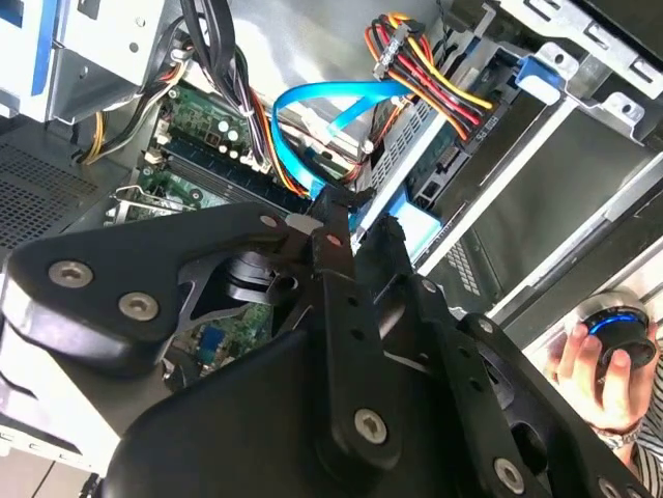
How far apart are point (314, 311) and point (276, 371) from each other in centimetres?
2.0

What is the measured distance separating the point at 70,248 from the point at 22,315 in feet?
0.047

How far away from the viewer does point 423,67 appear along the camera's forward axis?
0.162 metres

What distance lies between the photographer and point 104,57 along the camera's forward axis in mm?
157

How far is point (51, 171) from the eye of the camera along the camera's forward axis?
0.306m

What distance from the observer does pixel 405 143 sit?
8.21 inches

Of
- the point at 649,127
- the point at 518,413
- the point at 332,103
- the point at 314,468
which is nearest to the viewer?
the point at 314,468

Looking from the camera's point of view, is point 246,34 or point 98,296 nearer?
point 98,296

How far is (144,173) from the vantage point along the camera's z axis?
340mm

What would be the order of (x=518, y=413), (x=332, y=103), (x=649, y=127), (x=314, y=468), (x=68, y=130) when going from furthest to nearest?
(x=68, y=130), (x=332, y=103), (x=649, y=127), (x=518, y=413), (x=314, y=468)

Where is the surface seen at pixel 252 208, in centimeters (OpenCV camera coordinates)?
(-2.1, -1.1, 11.3)

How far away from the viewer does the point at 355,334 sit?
3.28 inches

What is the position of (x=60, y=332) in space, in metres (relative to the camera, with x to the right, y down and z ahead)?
(-0.041, 0.013, 0.063)

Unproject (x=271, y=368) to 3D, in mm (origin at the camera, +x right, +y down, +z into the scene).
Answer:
(-10, 22, 73)

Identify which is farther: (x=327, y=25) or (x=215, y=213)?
(x=327, y=25)

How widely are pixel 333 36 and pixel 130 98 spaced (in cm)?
14.7

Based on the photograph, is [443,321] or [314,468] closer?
[314,468]

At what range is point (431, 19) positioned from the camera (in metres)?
0.281

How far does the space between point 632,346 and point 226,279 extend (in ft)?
1.381

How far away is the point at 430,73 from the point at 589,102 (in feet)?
0.213

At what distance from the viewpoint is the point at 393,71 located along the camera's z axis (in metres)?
0.169

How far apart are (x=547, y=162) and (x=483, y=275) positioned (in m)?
0.082

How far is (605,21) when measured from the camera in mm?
134
